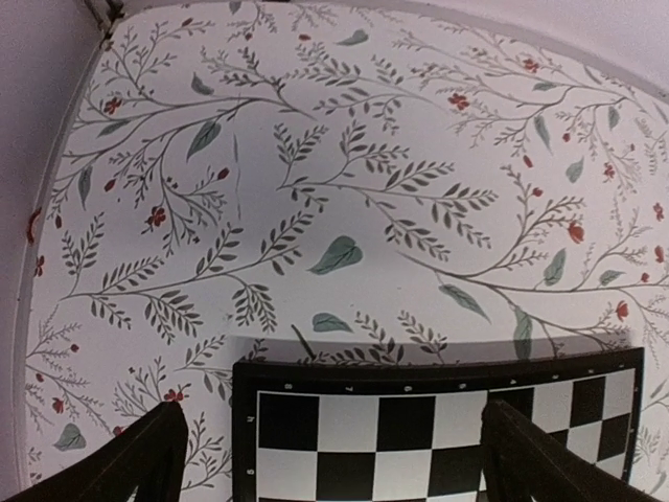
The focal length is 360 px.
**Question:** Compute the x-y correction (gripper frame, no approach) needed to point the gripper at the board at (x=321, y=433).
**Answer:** 6 mm to the left; 76 mm down.

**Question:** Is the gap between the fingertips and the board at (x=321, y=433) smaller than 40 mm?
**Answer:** No.

